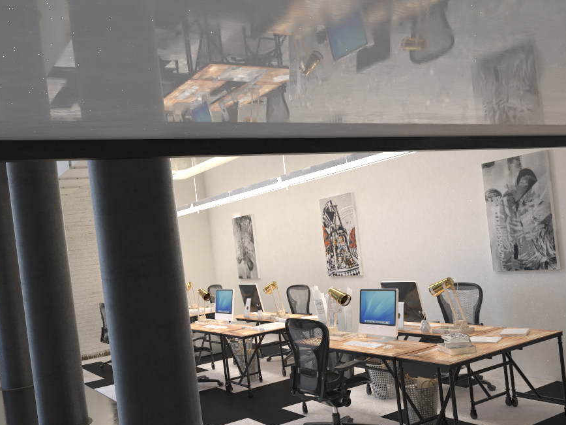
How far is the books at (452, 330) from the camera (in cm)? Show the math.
Edge pixels: (431, 330), (474, 329)
True size ≈ 39.9 cm
Size in pixels = √((474 − 431)² + (330 − 329)²) = 43 px
Focal length ≈ 580 px
Depth = focal length × true size / size in pixels = 580 × 39.9 / 43 = 538.2 cm
